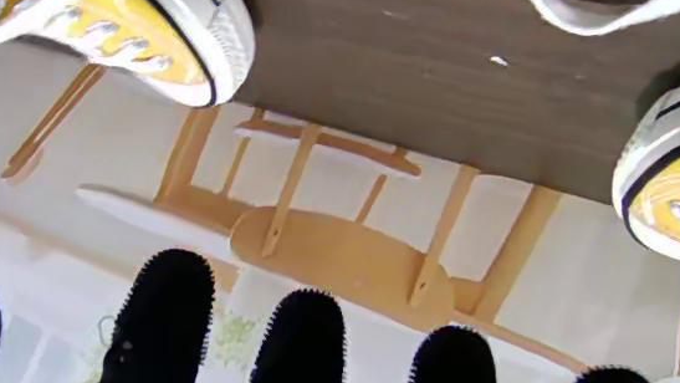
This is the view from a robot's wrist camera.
Which one is less deep in the scene, the surface at (162,16) or the surface at (264,261)?
Answer: The surface at (162,16).
Tell me if the surface at (111,229) is nearer to the camera than 36 inches. Answer yes or no.
Answer: Yes.
how much behind the surface at (546,8) is the surface at (66,246)
Round it. Don't use digits.
Answer: Twelve inches.
